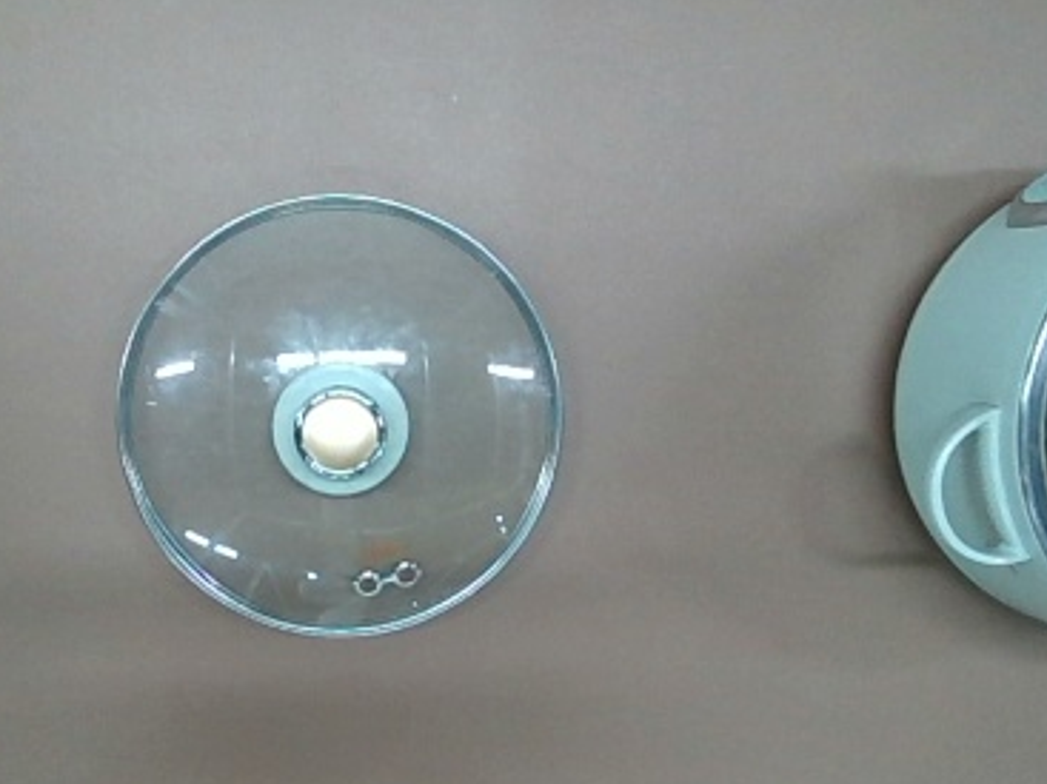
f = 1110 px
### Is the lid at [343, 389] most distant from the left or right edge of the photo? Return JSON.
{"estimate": "right"}

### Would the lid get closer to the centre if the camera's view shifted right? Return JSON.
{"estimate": "no"}

